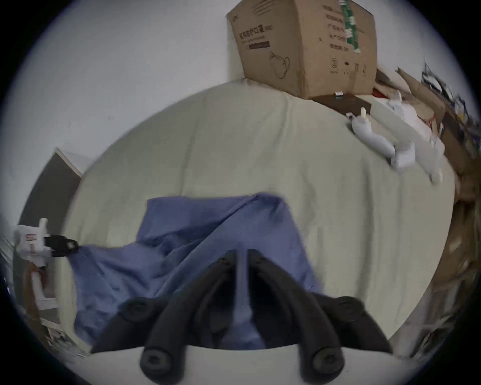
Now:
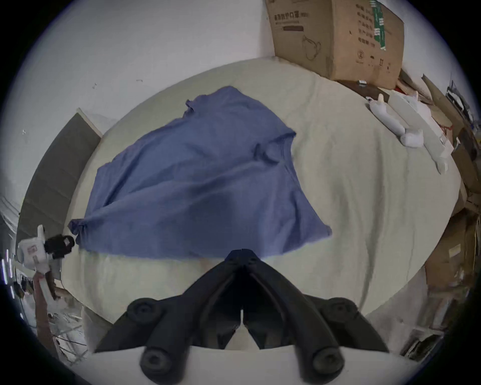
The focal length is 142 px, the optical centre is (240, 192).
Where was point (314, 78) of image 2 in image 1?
[286, 101]
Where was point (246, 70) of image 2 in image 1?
[212, 101]
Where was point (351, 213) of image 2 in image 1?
hidden
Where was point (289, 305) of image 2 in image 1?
on the gripper
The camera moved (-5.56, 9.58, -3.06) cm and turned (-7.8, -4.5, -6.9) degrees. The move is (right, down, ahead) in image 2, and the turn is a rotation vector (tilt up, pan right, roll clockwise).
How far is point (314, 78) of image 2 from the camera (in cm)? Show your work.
Match in image 1: (286, 101)
Lens distortion: too large to triangulate
Depth by eye ≈ 36.0 cm
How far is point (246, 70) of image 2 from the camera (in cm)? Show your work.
Match in image 1: (212, 101)
Lens distortion: too large to triangulate
Depth by eye ≈ 48.8 cm
